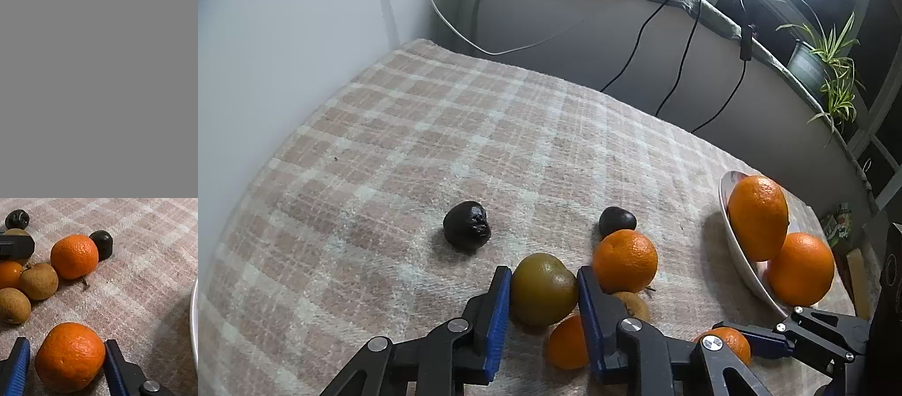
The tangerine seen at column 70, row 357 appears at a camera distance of 0.10 metres.
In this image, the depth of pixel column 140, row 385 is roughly 0.08 metres.
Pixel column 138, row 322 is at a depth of 0.15 metres.
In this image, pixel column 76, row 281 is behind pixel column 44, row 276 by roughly 0.02 metres.
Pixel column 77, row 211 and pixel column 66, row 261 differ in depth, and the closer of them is pixel column 66, row 261.
